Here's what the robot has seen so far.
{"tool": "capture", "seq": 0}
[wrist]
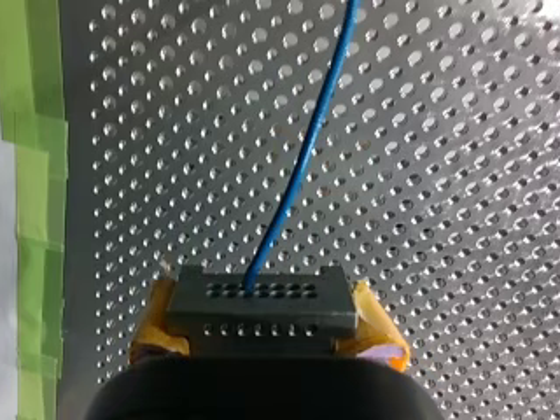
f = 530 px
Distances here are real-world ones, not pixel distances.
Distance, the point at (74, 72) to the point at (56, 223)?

Approx. 12.4 cm.

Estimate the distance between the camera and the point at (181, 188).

Approx. 39.4 cm.

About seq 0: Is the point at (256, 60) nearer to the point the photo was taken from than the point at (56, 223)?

Yes.

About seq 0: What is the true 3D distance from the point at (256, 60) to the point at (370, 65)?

Approx. 7.4 cm.

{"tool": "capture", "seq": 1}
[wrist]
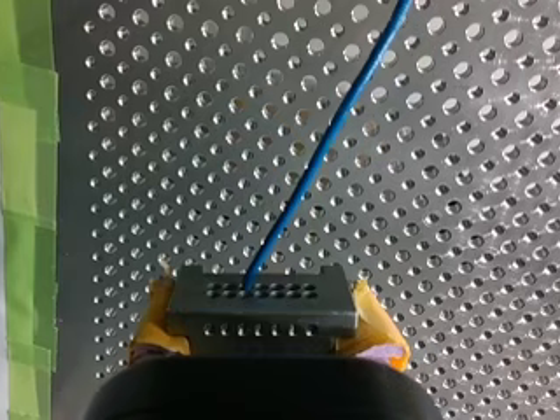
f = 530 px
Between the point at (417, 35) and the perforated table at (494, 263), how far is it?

Approx. 15.3 cm.

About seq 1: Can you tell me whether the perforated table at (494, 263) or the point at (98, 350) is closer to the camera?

The perforated table at (494, 263).

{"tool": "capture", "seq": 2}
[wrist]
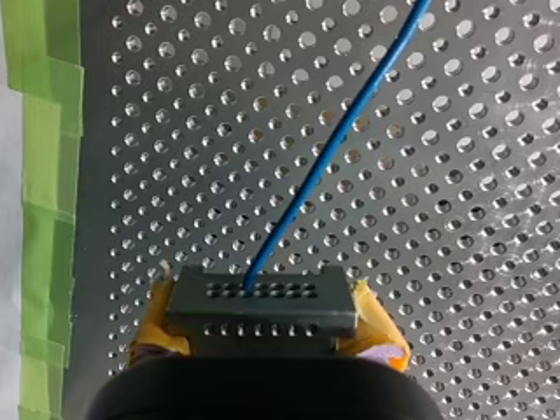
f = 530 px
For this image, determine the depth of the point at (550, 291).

Approx. 34.6 cm.

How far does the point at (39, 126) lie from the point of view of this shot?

Approx. 34.4 cm.

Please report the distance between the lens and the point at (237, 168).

Approx. 33.7 cm.

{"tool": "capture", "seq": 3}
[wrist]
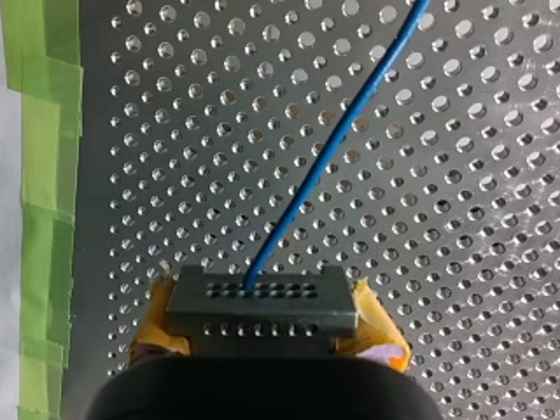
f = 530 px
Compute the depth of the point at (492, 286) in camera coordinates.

Approx. 34.9 cm.

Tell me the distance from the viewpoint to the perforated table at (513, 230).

Approx. 33.0 cm.

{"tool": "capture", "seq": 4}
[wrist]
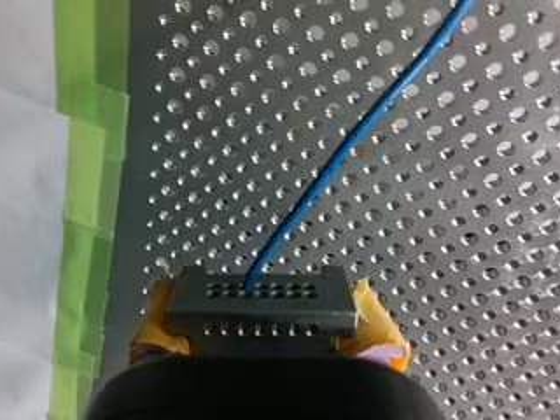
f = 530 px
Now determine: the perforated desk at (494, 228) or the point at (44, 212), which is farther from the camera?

The point at (44, 212).

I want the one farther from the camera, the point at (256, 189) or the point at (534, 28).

The point at (256, 189).

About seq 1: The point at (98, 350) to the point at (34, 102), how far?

Approx. 20.6 cm.

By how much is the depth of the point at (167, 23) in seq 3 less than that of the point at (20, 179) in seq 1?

5.3 cm.

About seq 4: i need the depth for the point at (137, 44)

Approx. 32.7 cm.

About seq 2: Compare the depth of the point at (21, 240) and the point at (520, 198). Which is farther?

The point at (21, 240).

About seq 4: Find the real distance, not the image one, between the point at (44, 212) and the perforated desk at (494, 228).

Approx. 31.9 cm.

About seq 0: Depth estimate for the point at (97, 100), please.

Approx. 37.0 cm.

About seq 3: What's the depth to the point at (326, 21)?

Approx. 29.1 cm.

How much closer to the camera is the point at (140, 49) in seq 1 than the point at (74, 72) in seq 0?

5.5 cm.

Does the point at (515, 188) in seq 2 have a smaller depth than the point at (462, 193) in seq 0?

Yes.

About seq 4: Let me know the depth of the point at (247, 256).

Approx. 37.5 cm.

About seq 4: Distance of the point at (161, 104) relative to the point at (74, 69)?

Approx. 6.2 cm.

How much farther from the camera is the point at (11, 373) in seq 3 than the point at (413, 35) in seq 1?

16.8 cm.

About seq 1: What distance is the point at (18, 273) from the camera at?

Approx. 39.5 cm.

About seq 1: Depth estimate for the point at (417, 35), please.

Approx. 28.8 cm.

